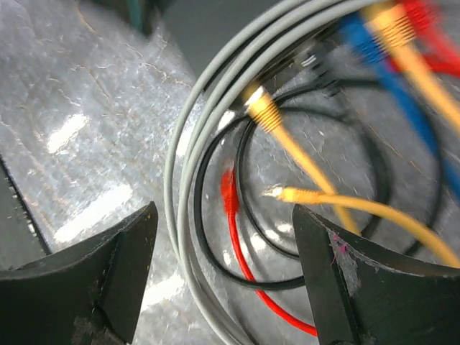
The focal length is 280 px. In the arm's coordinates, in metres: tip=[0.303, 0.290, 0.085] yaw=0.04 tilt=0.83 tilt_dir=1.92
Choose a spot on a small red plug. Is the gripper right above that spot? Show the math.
Small red plug: pixel (228, 193)
Spot straight below the gripper: (256, 192)
Offset right in the picture ≈ -0.021 m
Offset up in the picture ≈ -0.001 m
Picture right, in the arm's axes = (cos(yaw), sin(yaw)) = (cos(0.04), sin(0.04)) = (0.999, 0.040)
Picture up, in the arm's axes = (-sin(yaw), cos(yaw)) = (-0.040, 0.999)
Move = offset right × picture right + offset up × picture up = -0.021 × (0.999, 0.040) + (-0.001) × (-0.040, 0.999) = (-0.021, -0.002) m
Target = tip + move = (0.303, 0.290) + (-0.021, -0.002) = (0.282, 0.288) m
Length of the move = √((-0.021)² + (-0.002)²) = 0.021 m
Lined up (within 0.02 m)? 0.021 ≥ 0.02, so no
